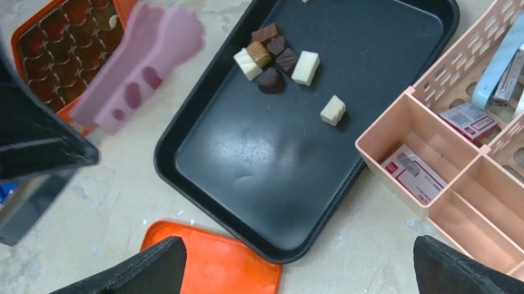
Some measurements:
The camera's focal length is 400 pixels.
<question>Straight-line from the fingertips, is the peach organizer @ (x=491, y=210) further than 6.9 in away?</question>
<answer>Yes</answer>
<question>To reach the peach organizer @ (x=491, y=210), does the black tray @ (x=251, y=156) need to go left or right, judging by the image?</question>
<answer>Right</answer>
<question>Is the chocolate @ (x=270, y=81) over to the right of my hand?</question>
<answer>No</answer>
